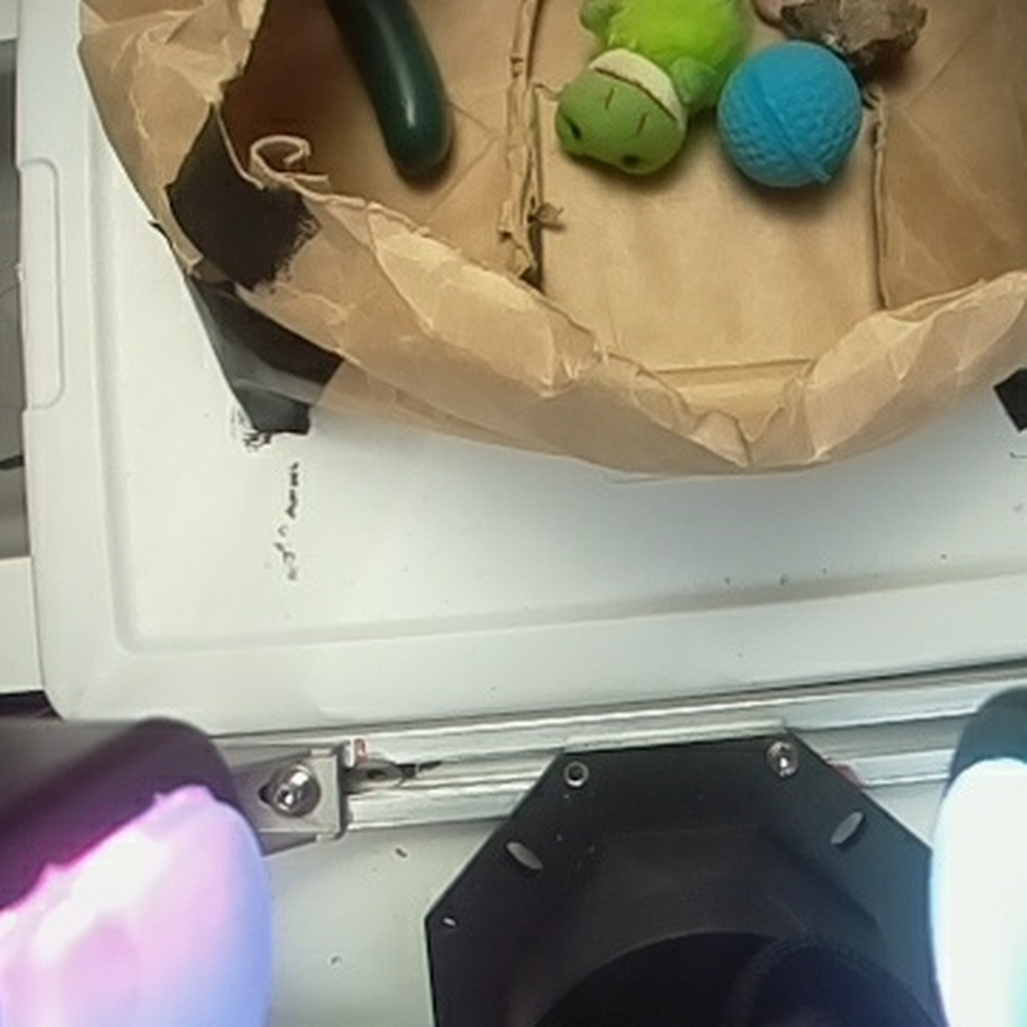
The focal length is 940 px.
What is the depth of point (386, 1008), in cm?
28.1
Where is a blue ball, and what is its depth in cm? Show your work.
Location: (790, 108)
Edges: (790, 43), (790, 188)
Size in the image = 188 - 43 = 145 px
True size: about 4.0 cm
Depth = focal length * true size / size in the image = 940 * 4.0 / 145 = 25.9 cm
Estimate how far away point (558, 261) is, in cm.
29.0
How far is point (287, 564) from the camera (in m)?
0.29
